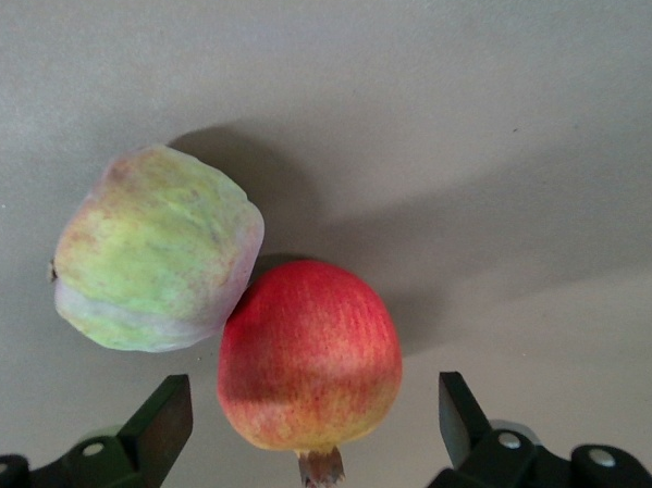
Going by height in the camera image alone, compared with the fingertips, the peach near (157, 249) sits higher.
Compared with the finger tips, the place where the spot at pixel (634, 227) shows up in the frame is higher.
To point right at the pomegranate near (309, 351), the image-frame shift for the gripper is up.
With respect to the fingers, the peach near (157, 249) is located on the left.
